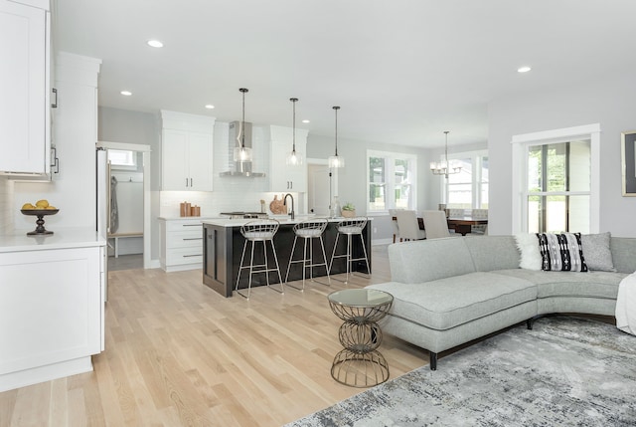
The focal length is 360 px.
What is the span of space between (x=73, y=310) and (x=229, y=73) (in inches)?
121

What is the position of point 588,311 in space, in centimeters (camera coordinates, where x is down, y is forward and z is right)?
(87, 325, 242)

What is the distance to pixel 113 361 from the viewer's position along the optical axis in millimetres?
2631

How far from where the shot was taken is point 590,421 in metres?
1.89

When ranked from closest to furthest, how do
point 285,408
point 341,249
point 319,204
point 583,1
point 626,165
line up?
point 285,408
point 583,1
point 626,165
point 341,249
point 319,204

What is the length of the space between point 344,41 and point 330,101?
2.06 meters

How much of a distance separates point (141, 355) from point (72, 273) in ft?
2.63

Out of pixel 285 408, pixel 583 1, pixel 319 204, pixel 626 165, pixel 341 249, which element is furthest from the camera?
pixel 319 204

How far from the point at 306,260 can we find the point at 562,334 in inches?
126

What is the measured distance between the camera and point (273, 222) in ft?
15.2

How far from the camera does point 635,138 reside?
4207 mm

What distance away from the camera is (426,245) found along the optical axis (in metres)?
3.29

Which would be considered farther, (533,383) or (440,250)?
(440,250)

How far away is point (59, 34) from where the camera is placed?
134 inches

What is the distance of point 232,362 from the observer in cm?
261

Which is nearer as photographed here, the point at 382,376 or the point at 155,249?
the point at 382,376

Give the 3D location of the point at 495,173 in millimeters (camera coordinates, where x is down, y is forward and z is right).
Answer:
(-606, 5551, 2706)

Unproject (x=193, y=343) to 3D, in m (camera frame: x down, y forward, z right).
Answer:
(1.06, 2.96, -1.01)

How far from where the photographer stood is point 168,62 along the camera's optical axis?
158 inches

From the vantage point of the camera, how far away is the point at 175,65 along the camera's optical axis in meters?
4.09

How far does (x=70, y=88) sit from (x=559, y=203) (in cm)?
624

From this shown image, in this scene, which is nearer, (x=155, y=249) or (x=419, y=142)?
(x=155, y=249)

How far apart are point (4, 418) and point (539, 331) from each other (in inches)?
151
